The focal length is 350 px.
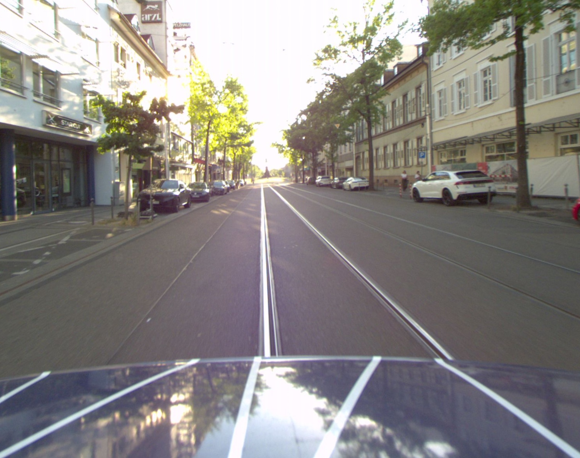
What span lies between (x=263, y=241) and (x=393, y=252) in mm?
3213

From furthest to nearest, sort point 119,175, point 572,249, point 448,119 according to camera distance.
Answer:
point 448,119
point 119,175
point 572,249

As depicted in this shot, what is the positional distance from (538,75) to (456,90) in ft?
24.6

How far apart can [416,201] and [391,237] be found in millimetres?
11422

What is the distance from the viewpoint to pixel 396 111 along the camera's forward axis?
121 feet

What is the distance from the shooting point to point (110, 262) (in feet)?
24.5

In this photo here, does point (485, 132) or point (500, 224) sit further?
point (485, 132)

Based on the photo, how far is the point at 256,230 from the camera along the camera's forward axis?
36.8 feet

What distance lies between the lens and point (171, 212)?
16975mm

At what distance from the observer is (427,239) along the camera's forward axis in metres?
9.45

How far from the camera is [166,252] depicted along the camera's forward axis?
27.3 ft

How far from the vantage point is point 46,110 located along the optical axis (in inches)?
526

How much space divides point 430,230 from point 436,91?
21746 millimetres

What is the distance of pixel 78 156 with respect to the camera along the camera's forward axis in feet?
63.3

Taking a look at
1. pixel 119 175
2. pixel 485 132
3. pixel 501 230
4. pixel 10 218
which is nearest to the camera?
pixel 501 230

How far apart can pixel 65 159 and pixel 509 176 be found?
25070 millimetres

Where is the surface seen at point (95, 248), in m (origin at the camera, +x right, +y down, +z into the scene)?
(-5.17, 0.49, 9.04)

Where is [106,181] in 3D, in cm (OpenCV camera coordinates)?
(-1099, -284, 1996)

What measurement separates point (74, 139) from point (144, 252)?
36.0ft

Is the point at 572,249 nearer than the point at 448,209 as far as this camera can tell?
Yes

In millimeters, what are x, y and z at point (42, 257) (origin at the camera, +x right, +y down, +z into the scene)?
(-5796, 657, 7909)

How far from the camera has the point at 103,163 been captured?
1979 cm
